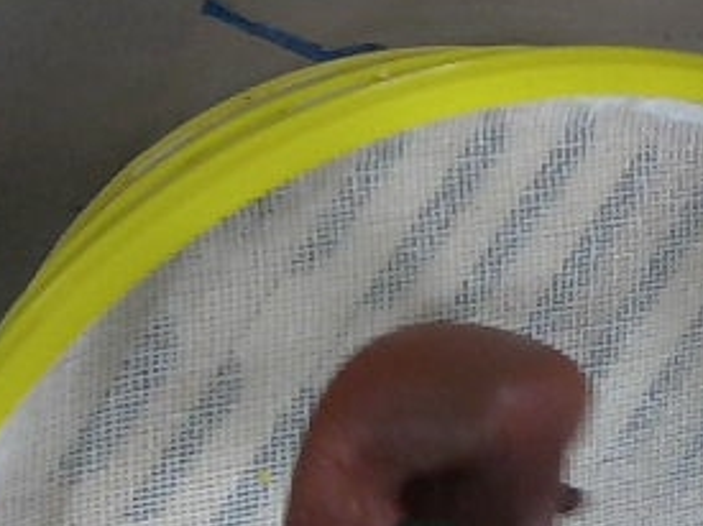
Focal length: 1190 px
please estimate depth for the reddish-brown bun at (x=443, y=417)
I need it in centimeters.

Close to 17.3 centimeters.

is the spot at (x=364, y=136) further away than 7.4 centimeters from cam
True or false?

true

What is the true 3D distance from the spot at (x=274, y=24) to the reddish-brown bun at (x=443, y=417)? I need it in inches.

About 5.5 inches apart.

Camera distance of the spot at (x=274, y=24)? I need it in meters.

Its depth is about 0.284 meters.

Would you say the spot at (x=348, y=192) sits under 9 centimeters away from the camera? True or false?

false

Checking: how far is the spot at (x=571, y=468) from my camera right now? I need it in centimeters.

Roughly 22.5 centimeters from the viewpoint.

